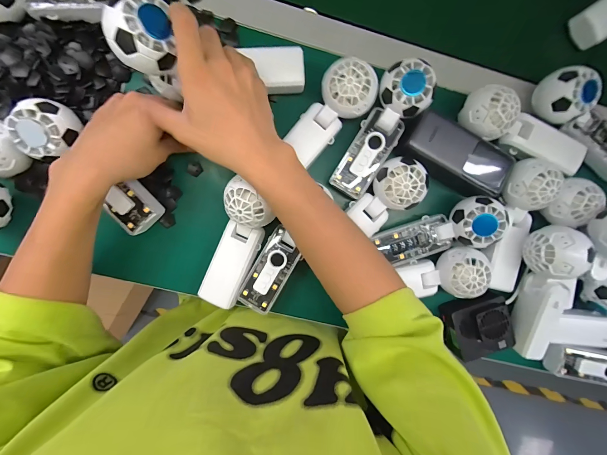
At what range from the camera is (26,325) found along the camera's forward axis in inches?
10.54

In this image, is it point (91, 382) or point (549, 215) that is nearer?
point (91, 382)

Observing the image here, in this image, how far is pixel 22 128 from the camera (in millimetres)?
288

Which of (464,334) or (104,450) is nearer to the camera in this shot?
(104,450)

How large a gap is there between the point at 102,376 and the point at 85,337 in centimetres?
7.1

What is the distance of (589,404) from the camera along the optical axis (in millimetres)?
1353

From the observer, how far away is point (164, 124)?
0.861 ft

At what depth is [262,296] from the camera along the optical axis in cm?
35.2

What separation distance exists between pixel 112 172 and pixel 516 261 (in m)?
0.480

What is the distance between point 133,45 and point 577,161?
519mm

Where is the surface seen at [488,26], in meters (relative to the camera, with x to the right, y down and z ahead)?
(0.335, -0.363, 0.513)

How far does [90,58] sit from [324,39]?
0.991 feet

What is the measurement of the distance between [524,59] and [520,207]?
28.7cm

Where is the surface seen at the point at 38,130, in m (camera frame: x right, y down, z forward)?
(-0.272, -0.100, 0.292)

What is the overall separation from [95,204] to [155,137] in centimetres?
8.8

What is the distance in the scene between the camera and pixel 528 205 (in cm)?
35.2

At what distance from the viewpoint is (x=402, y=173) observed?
32.4 cm

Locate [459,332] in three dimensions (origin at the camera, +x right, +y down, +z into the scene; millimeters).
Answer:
(202, 136, 367)

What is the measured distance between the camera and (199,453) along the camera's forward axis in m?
0.177

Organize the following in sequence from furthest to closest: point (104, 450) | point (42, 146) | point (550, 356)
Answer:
point (550, 356) → point (42, 146) → point (104, 450)

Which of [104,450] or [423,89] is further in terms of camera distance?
[423,89]

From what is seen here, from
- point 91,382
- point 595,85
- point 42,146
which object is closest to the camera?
point 91,382

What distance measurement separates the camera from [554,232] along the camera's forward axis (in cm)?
33.1
